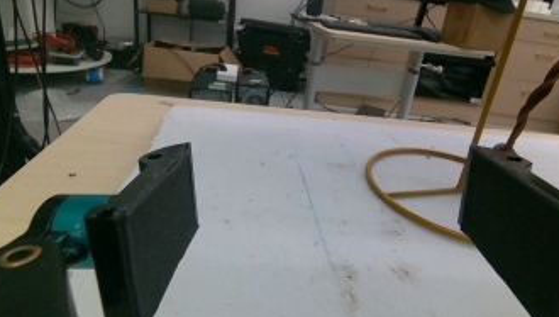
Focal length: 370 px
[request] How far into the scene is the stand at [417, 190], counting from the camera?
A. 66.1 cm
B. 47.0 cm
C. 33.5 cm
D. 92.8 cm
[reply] C. 33.5 cm
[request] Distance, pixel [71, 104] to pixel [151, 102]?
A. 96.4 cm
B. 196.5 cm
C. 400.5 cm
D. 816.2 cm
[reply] B. 196.5 cm
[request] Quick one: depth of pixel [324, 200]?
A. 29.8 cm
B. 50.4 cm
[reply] A. 29.8 cm
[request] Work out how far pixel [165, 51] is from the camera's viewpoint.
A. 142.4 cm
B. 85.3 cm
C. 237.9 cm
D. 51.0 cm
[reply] C. 237.9 cm
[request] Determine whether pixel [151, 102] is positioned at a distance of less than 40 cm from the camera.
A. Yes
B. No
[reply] B. No
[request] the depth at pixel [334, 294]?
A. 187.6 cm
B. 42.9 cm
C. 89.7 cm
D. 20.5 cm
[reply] D. 20.5 cm
